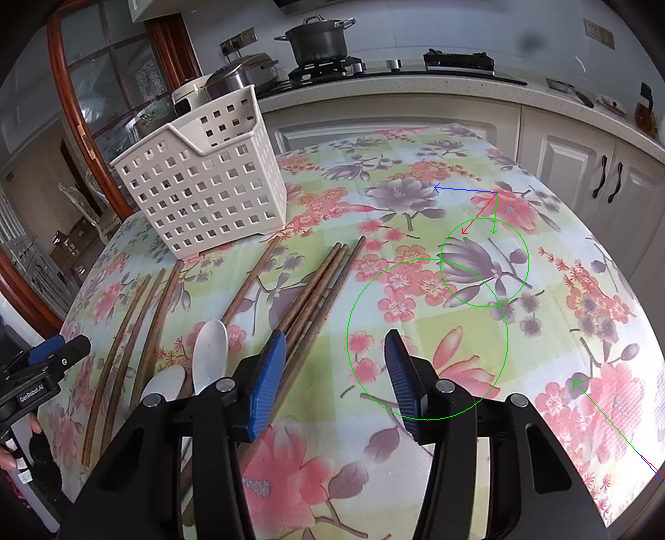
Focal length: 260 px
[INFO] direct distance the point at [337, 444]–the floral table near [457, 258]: 16.1 centimetres
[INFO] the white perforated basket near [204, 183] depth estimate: 20.6 centimetres
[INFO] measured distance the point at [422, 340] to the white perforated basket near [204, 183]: 22.4 centimetres
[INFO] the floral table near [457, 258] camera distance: 18.9 centimetres
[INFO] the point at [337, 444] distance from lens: 12.0 centimetres
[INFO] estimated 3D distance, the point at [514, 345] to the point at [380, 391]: 9.2 centimetres
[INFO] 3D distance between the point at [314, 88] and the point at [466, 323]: 63.7 centimetres
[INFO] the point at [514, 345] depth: 13.1 centimetres
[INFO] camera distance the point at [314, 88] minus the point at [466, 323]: 36.9 centimetres
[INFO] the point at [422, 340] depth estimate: 15.2 centimetres
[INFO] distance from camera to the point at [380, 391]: 13.6 centimetres
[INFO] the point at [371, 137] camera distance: 41.3 centimetres
